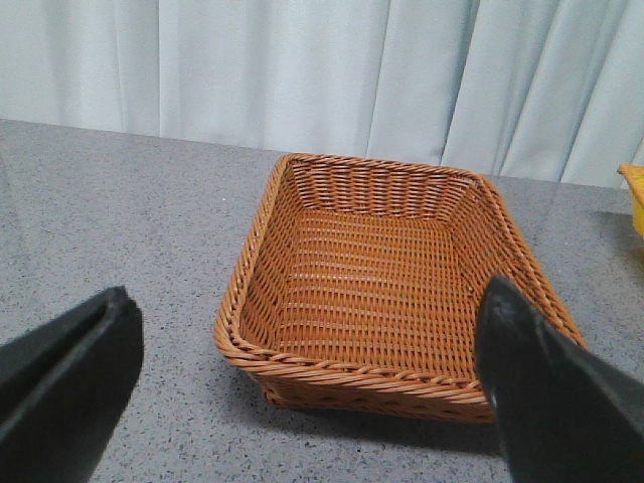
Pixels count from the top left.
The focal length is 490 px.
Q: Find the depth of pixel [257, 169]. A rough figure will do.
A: ~68 centimetres
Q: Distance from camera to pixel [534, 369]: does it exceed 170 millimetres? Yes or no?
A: no
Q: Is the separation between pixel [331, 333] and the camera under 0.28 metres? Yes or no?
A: no
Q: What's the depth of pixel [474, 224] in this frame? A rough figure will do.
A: ~51 centimetres
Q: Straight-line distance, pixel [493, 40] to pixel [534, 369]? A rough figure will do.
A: ~66 centimetres
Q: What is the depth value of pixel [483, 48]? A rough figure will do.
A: ~66 centimetres
